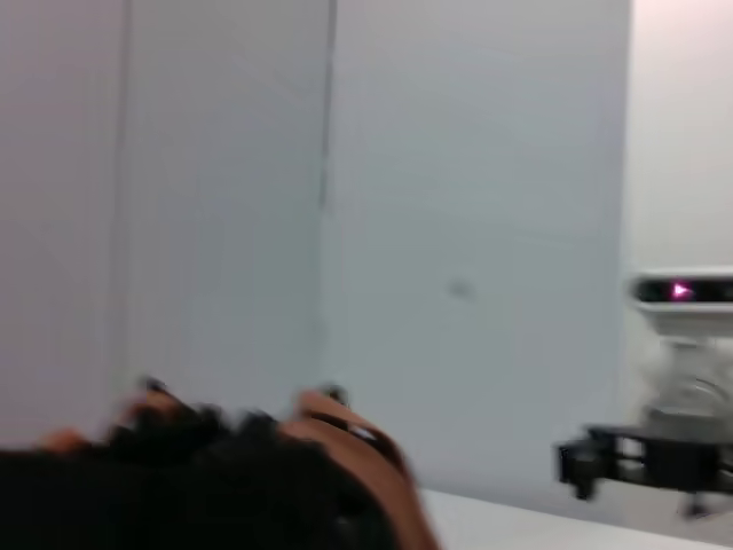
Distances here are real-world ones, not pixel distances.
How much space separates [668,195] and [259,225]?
524 mm

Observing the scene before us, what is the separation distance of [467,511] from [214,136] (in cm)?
52.9

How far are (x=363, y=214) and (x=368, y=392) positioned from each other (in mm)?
252

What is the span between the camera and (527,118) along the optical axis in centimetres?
93.2

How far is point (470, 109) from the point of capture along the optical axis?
95.4cm

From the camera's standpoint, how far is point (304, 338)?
101.5 cm

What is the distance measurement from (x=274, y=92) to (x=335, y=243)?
0.226 metres

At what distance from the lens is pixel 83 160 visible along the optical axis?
0.627m

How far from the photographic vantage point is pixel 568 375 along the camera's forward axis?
90.7 centimetres

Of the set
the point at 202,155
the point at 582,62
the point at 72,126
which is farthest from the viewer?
the point at 582,62

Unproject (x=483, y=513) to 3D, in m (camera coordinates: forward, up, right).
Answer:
(0.820, -0.275, 0.146)

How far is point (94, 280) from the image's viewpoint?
65.1 centimetres

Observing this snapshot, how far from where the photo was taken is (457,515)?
2.652 feet

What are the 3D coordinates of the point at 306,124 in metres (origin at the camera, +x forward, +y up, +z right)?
(1.010, 0.223, -0.076)

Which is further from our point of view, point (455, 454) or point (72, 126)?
point (455, 454)

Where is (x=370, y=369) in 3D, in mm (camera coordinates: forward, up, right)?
(984, -129, 16)

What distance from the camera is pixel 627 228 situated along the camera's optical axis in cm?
90.1

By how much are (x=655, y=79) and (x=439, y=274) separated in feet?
1.212

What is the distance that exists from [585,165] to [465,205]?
0.161 m

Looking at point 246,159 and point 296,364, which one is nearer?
point 246,159

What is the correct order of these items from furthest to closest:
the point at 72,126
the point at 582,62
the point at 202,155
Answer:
the point at 582,62 > the point at 202,155 > the point at 72,126

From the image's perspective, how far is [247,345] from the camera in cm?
90.6
